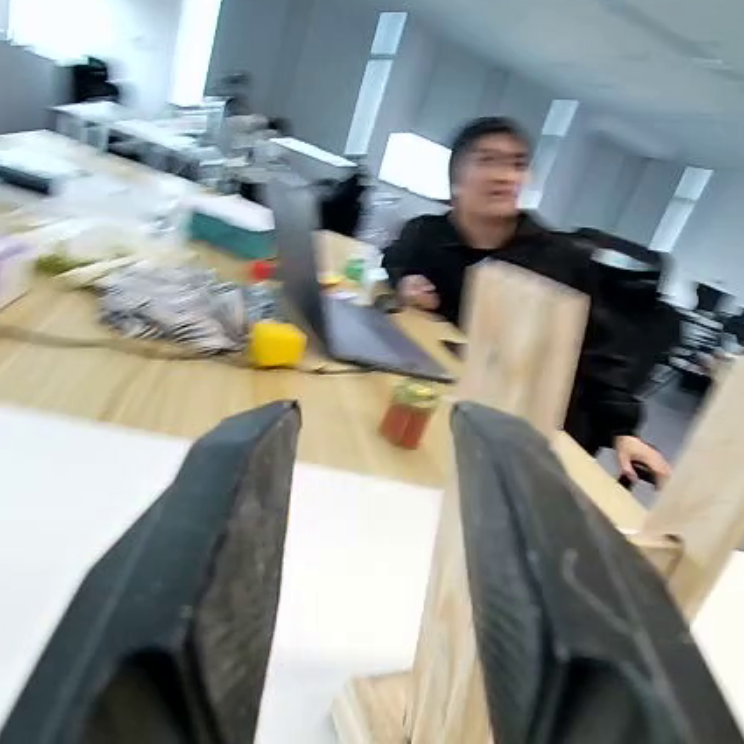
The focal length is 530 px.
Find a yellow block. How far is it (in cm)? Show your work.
Pixel: (279, 342)
Edges: (251, 343), (305, 343)
Size in the image = 305 - 251 = 54 px
Physical size ≈ 6.9 cm
Depth = focal length · physical size / size in the image = 530 · 6.9 / 54 = 67.7 cm
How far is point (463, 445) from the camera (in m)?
0.088
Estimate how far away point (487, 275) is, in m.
0.160
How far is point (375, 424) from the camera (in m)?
0.616
